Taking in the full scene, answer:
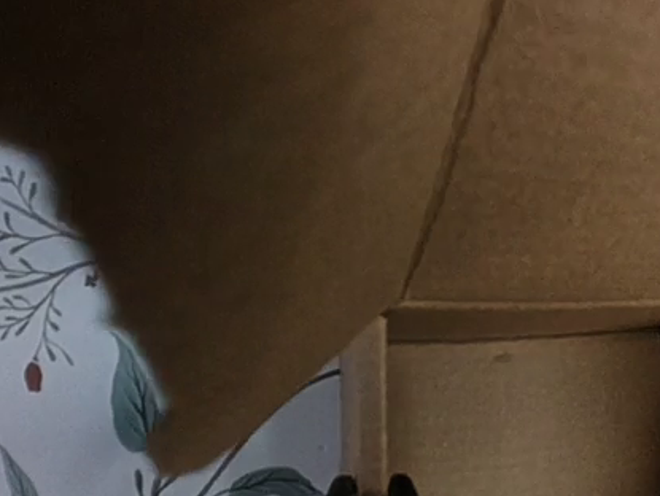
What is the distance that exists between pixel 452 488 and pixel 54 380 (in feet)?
0.370

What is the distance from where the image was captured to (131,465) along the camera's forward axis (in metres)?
0.134

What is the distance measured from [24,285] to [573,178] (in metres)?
0.141

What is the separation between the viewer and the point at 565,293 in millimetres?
96

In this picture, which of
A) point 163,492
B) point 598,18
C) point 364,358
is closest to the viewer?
point 598,18

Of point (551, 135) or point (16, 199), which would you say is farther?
point (16, 199)

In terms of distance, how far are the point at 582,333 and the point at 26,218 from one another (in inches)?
6.43

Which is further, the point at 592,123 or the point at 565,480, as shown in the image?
the point at 565,480

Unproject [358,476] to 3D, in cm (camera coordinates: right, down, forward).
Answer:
(0.4, 3.8, 8.4)

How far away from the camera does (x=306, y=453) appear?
142 mm

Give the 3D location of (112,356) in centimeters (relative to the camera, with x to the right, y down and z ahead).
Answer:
(-6.0, 3.0, 13.9)

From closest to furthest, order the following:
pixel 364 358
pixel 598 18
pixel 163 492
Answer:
pixel 598 18
pixel 364 358
pixel 163 492

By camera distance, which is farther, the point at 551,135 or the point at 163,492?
the point at 163,492

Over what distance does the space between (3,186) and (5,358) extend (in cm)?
5.0

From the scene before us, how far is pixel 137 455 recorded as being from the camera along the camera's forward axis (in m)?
0.135

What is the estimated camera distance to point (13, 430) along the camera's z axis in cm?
13.0

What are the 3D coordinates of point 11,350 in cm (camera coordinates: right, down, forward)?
(-9.0, 3.0, 13.5)

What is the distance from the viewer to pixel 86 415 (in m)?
0.135

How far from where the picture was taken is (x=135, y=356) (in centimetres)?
14.0

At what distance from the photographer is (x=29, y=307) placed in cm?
13.8

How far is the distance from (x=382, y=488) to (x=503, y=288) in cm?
4.1

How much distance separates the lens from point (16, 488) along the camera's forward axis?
0.417ft
